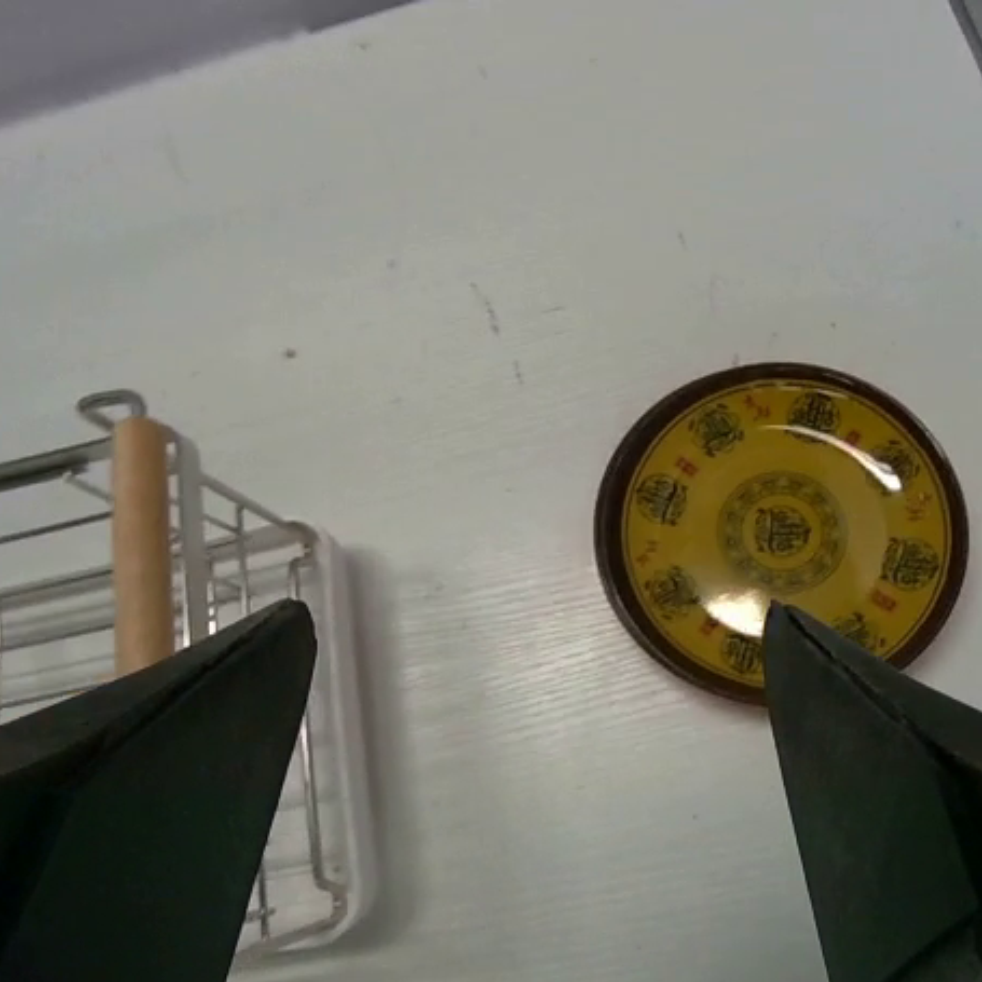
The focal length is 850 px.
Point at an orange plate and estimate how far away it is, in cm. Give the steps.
Position in the image: (780, 480)
Edge pixels: (602, 573), (955, 481)
Size in the image = sqrt((955 - 602)^2 + (573 - 481)^2) = 365 px
Actual size ≈ 15.4 cm
Distance = focal length * actual size / size in the image = 850 * 15.4 / 365 = 35.9 cm
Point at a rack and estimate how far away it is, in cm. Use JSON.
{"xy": [7, 609], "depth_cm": 42.6}
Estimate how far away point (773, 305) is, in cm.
41.6
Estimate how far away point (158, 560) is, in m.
0.23
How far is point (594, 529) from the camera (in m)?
0.37
